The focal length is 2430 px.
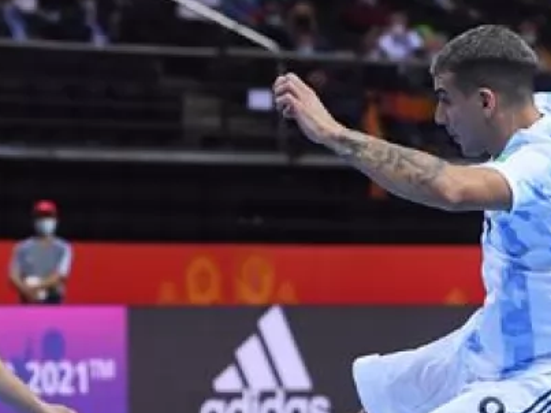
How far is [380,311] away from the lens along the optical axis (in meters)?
22.2

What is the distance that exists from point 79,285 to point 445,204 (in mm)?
16044

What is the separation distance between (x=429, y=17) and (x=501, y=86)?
1876 centimetres

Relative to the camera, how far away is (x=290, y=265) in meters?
23.6

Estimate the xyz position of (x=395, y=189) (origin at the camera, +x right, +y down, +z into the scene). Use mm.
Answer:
(342, -49, 6917)

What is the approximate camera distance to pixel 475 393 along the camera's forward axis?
25.0ft

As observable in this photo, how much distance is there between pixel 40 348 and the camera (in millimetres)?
20538

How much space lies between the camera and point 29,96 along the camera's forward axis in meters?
22.5

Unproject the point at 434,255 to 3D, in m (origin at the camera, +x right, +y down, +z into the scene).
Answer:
(1.59, 0.49, 24.43)

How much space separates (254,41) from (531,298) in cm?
1656

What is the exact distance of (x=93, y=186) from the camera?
23.6 m

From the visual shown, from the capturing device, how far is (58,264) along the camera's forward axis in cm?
2180

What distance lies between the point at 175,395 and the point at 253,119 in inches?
149

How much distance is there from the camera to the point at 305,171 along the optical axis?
24.5m

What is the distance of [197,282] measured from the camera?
23345mm

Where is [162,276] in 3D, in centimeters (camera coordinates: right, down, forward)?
(-108, 67, 2323)
